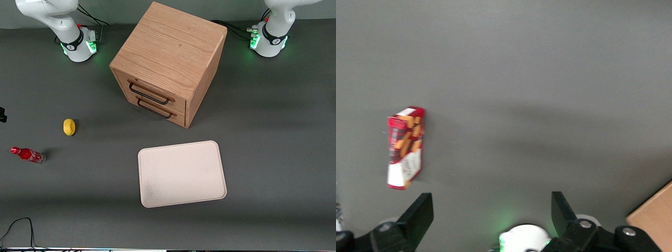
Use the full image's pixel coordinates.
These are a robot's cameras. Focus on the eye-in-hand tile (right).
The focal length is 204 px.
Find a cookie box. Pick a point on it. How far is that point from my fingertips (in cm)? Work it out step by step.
Where the fingertips would meet: pixel (490, 194), depth: about 16.3 cm
Cookie box: pixel (405, 146), depth: about 52.2 cm
Ahead = object depth - fingertip depth = 52.2 - 16.3 = 35.9 cm
Right of the fingertips: about -24.7 cm
Down from the fingertips: about -0.6 cm
Total distance = sqrt(ahead^2 + right^2 + down^2) = sqrt(35.9^2 + (-24.7)^2 + (-0.6)^2) = 43.6 cm
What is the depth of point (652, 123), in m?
0.552
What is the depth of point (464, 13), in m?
0.478
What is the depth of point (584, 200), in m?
0.659
